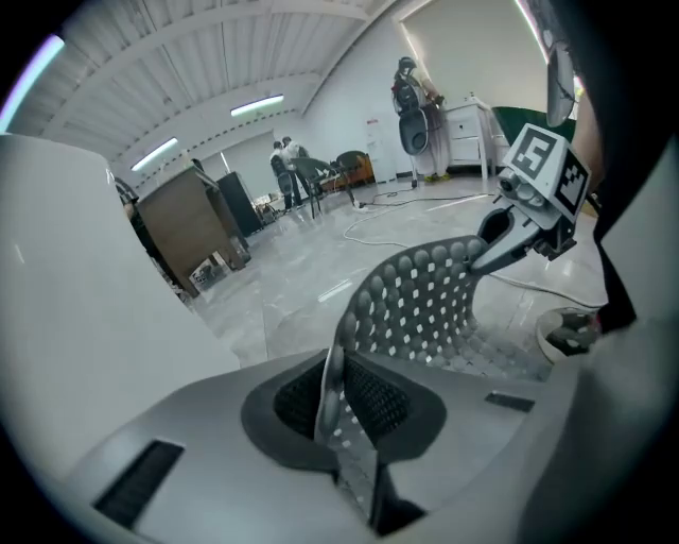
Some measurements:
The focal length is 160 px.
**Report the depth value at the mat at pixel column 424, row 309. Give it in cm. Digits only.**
18.5

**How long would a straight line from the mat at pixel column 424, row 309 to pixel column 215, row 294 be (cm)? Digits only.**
105.5

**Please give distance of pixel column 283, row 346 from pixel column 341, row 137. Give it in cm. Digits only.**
432.7

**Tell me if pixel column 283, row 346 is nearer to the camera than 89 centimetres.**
Yes.

